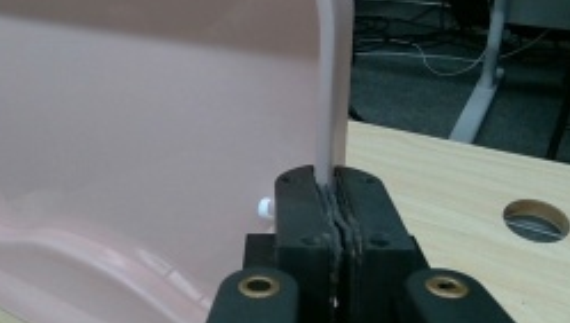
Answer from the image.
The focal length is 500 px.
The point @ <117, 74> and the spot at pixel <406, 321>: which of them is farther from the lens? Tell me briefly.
The point @ <117, 74>.
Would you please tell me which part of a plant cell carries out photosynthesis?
The chloroplast
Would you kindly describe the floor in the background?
The floor in the background is dark and looks carpeted.
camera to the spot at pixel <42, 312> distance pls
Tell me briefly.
Approximately 20.0 centimeters.
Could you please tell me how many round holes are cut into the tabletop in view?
There is one round hole in view.
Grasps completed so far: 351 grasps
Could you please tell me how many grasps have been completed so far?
351 grasps
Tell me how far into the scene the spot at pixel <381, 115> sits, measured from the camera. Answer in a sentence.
I'd estimate 162.5 centimeters.
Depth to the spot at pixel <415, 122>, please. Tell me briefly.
About 157.6 centimeters.
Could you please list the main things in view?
Black gripper, pale pink plastic object, wooden tabletop, metal leg, cables
